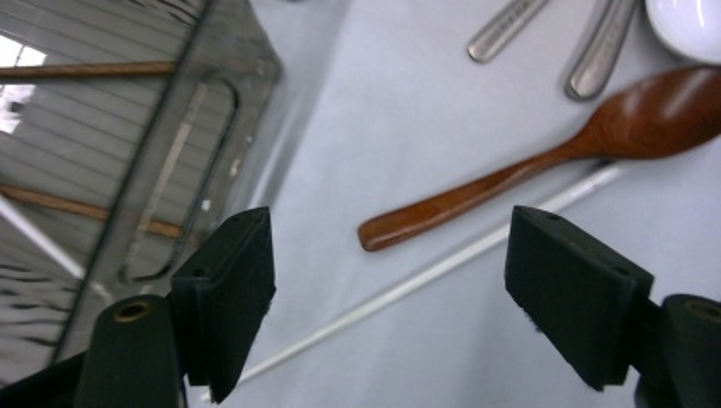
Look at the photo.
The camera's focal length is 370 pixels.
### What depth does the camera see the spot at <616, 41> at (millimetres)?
Approximately 181 millimetres

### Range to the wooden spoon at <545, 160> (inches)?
Approximately 7.0 inches

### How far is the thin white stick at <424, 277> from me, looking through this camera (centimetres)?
Approximately 18.1 centimetres

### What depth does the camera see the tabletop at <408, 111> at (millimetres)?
Approximately 189 millimetres

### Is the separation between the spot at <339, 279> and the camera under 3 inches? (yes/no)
No

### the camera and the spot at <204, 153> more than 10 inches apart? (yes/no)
No

